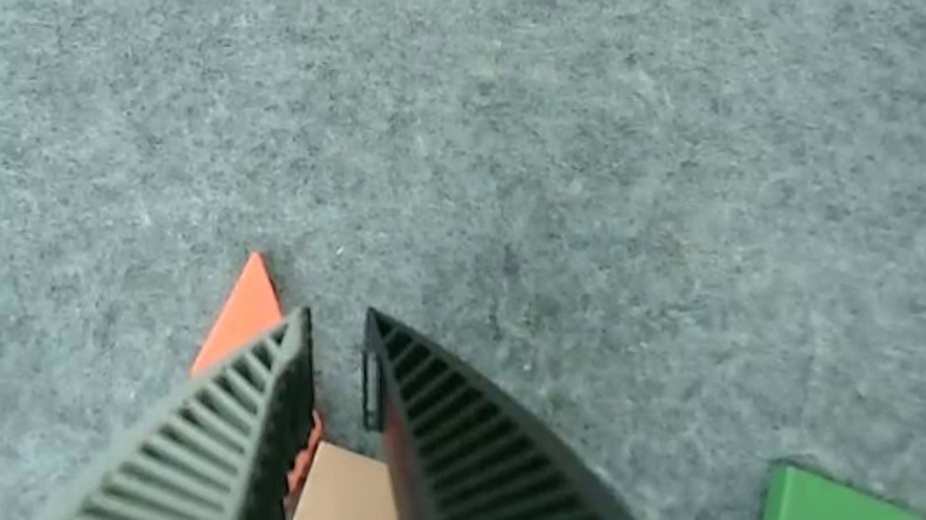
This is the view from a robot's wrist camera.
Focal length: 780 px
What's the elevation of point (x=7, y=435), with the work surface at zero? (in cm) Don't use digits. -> Zero centimetres
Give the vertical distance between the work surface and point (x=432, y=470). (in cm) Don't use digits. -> Ten centimetres
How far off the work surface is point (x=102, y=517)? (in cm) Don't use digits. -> Ten centimetres
